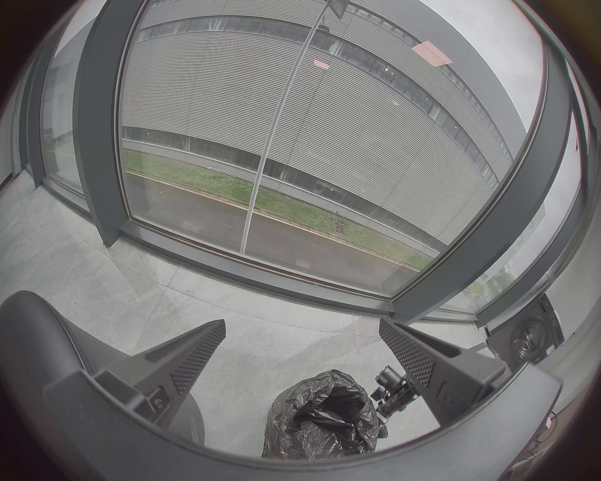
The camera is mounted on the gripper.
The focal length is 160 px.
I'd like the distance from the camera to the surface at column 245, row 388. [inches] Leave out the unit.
14.1
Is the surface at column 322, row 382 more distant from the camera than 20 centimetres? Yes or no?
Yes
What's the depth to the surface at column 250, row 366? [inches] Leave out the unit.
16.2
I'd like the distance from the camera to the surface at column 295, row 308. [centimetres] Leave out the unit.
61.5
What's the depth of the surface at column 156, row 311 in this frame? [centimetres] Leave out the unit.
39.1
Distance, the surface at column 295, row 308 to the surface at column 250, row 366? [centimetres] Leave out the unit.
27.1
